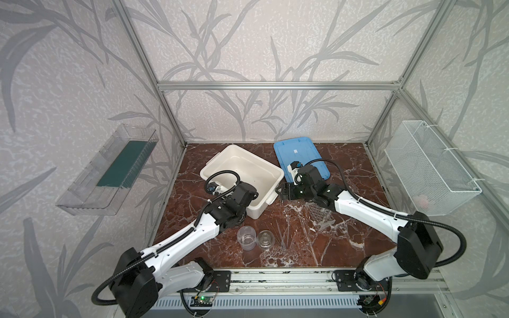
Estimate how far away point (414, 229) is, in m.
0.491
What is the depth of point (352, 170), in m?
1.107
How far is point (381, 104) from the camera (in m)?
1.078
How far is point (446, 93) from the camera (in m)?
0.752
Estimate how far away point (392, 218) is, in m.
0.472
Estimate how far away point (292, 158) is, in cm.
115.3
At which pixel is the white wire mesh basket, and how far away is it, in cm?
(435, 180), 64.4 cm
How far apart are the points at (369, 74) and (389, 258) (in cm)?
81.9
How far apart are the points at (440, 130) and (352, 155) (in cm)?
44.9
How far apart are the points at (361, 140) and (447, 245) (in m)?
0.703
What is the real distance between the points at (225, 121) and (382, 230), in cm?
95.1
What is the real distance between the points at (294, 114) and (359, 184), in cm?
52.5
